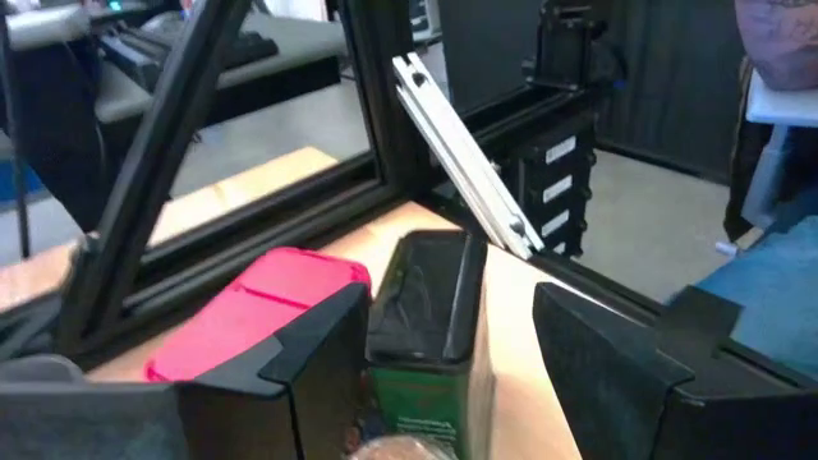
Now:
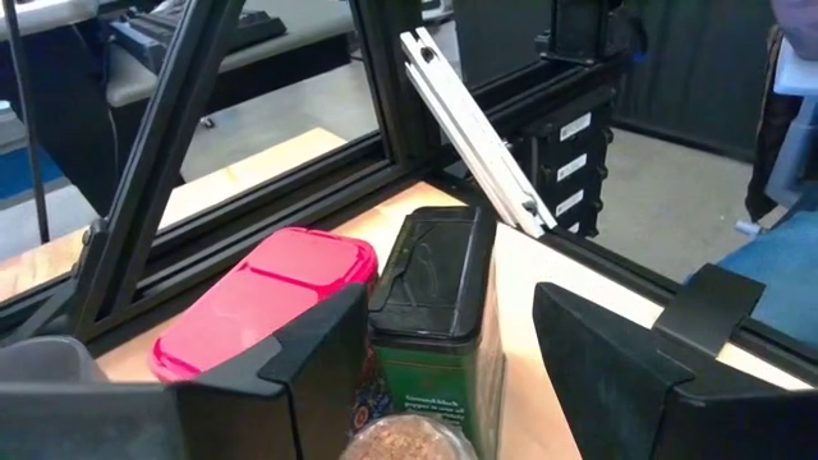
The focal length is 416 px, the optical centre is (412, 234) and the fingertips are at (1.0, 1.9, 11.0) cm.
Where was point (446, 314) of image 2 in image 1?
[439, 338]
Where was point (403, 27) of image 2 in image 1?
[394, 50]
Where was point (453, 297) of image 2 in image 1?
[445, 320]
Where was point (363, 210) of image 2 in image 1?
[354, 229]
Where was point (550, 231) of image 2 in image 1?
[538, 253]
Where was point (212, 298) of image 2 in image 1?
[204, 317]
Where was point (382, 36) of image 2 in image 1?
[374, 57]
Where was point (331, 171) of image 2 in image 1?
[322, 190]
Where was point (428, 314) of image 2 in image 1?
[421, 337]
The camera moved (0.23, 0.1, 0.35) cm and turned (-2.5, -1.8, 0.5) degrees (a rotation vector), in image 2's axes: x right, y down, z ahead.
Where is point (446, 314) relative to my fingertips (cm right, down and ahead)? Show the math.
Same point in image 1: (439, 338)
Lens distortion: small
With the camera's turn undone = (439, 338) rotated by (2.5, 1.8, -0.5) degrees = (453, 319)
Parallax in x = 453 − 446 = 7 px, too small to triangulate
Depth by eye ≈ 10.7 cm
Right of the camera = (x − centre x) × depth ÷ focal length = (446 − 412) × 10.7 ÷ 416 = 0.9 cm
Down from the camera = (y − centre y) × depth ÷ focal length = (314 − 234) × 10.7 ÷ 416 = 2.1 cm
Offset = (right, down, depth) − fingertips = (0.9, 2.1, 10.7) − (1.0, 1.9, 11.0) = (-0.1, 0.2, -0.3) cm
Would the fingertips close on that exact spot? yes
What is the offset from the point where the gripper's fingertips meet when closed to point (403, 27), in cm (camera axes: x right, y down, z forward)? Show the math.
Same point in image 1: (394, 50)
Lens distortion: small
With the camera's turn undone = (394, 50) rotated by (2.5, 1.8, -0.5) degrees = (405, 28)
Parallax in x = 405 − 403 = 2 px, too small to triangulate
Depth by eye ≈ 26.5 cm
Right of the camera = (x − centre x) × depth ÷ focal length = (403 − 412) × 26.5 ÷ 416 = -0.6 cm
Down from the camera = (y − centre y) × depth ÷ focal length = (27 − 234) × 26.5 ÷ 416 = -13.2 cm
Offset = (right, down, depth) − fingertips = (-0.6, -13.2, 26.5) − (1.0, 1.9, 11.0) = (-1.6, -15.1, 15.5) cm
Would the fingertips close on that exact spot? no
